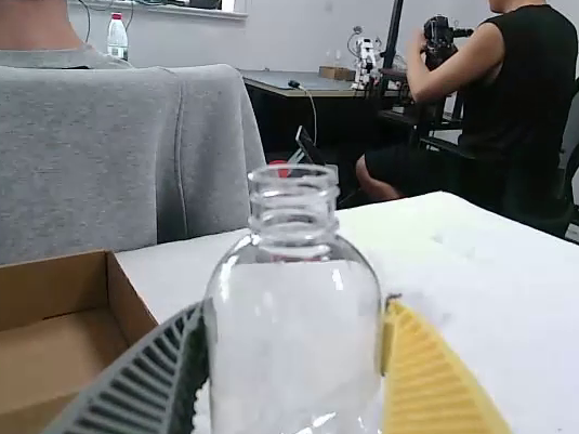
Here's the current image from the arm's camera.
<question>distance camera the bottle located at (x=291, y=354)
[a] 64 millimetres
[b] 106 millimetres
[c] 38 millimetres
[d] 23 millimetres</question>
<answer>[b]</answer>
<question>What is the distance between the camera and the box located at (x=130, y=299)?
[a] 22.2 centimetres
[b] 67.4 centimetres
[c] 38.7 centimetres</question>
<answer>[c]</answer>
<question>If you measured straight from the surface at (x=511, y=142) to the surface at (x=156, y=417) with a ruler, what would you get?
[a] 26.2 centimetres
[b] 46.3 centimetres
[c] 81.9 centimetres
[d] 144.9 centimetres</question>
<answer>[d]</answer>
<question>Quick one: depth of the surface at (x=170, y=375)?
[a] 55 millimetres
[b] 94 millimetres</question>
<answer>[b]</answer>
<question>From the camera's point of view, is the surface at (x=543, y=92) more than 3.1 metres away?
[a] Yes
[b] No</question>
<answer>[b]</answer>
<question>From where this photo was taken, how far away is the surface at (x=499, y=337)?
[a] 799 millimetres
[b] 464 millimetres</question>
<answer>[b]</answer>
